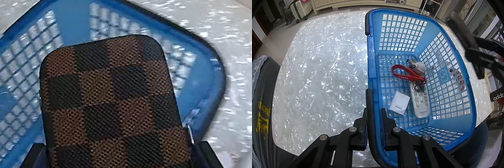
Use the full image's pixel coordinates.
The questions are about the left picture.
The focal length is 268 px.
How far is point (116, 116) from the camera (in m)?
0.115
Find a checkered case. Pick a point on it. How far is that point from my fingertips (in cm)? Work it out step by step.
Where the fingertips would meet: at (124, 152), depth: about 12.9 cm
Checkered case: at (119, 147), depth: about 11.1 cm
Forward = object depth - fingertip depth = 11.1 - 12.9 = -1.8 cm
Right of the fingertips: about -0.2 cm
Down from the fingertips: about -0.8 cm
Distance = sqrt(forward^2 + right^2 + down^2) = sqrt((-1.8)^2 + (-0.2)^2 + (-0.8)^2) = 2.0 cm
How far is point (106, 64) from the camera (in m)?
0.122
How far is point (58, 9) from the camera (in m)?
0.251
